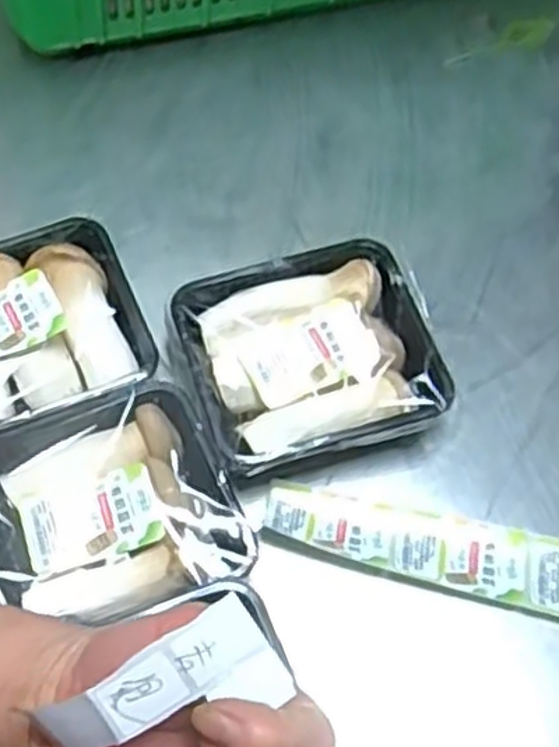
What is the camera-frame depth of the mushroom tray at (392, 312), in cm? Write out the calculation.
Edges: (181, 376), (424, 307)
Actual span across the view ≈ 17.0 cm
Span in pixels = √((424 − 181)² + (376 − 307)²) = 253 px
Focal length ≈ 880 px
Depth = focal length × actual span ÷ span in pixels = 880 × 17.0 ÷ 253 = 59.1 cm
